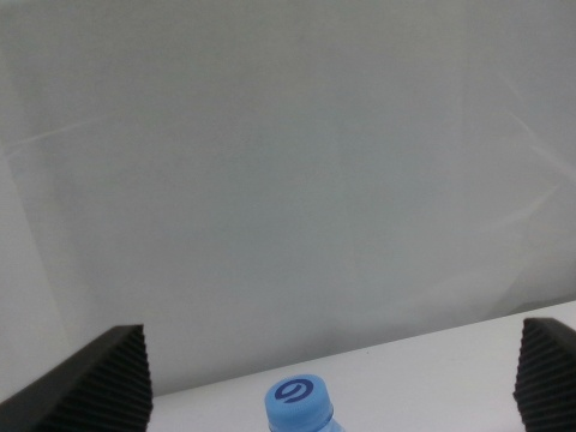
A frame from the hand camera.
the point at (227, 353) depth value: 62.4 cm
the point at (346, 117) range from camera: 55.4 cm
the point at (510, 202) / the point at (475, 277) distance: 9.4 cm
